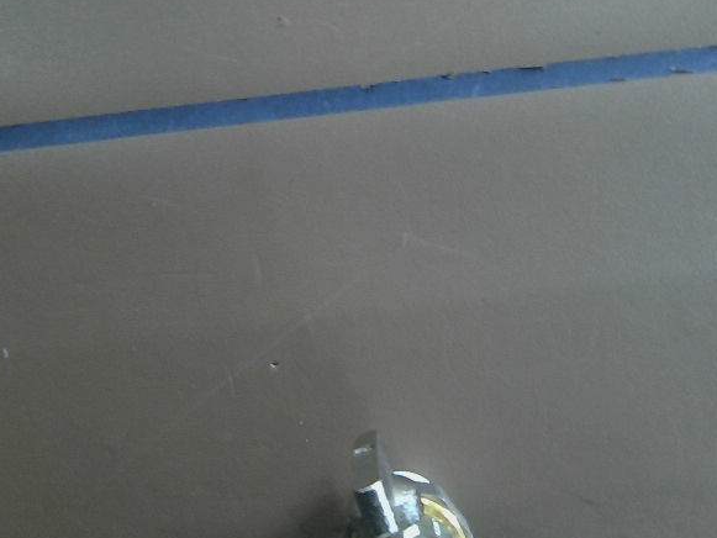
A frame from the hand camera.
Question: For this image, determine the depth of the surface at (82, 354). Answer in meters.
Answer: The depth is 0.217 m.

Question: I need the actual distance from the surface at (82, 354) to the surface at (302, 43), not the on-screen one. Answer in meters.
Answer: It comes to 0.145 m.

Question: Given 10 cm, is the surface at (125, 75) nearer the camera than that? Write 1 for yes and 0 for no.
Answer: 0

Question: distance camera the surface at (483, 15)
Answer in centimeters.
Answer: I'd estimate 21.9 cm.

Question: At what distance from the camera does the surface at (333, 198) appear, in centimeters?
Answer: The depth is 21.8 cm.

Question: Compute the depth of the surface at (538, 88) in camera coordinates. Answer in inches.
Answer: It's 8.5 in away.

